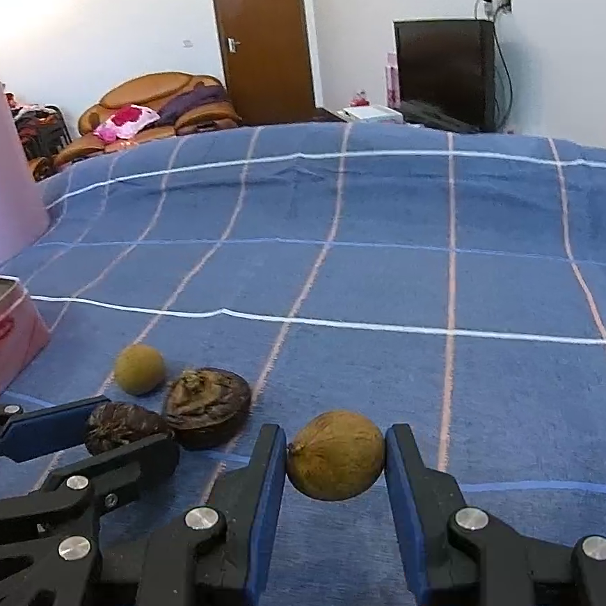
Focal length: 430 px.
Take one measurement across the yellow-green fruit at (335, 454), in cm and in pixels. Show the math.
Actual size ≈ 2.6 cm
Edge pixels: (335, 410), (335, 500)
Apparent size = 500 - 410 = 90 px
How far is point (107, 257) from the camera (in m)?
0.34
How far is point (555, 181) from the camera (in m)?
0.28
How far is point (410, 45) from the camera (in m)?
1.64
